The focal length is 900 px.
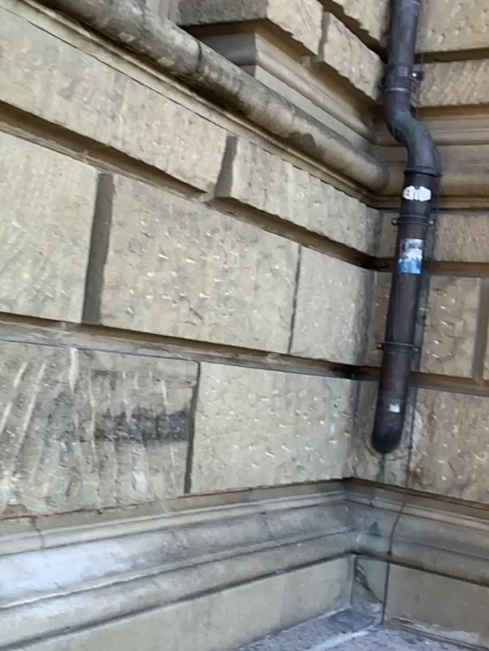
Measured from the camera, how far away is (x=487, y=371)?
3.85 m

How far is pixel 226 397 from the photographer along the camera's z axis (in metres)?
3.15

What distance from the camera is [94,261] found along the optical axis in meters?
2.53

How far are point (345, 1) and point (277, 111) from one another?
0.87m

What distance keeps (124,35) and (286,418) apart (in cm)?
162

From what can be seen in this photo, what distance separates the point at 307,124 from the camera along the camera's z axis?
3580 mm

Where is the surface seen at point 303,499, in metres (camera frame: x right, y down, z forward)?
(0.24, 0.71, 3.72)

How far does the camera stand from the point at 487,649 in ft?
11.7

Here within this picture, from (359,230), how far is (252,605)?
5.40 ft

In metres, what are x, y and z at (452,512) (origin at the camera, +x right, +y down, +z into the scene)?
(0.90, 0.81, 3.89)

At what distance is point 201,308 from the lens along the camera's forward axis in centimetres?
295

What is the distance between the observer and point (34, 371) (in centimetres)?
233

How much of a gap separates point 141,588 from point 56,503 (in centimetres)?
43

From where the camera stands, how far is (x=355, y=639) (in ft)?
11.4

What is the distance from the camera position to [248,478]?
3298 millimetres

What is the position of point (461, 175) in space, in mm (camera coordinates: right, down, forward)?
(977, -675, 4007)
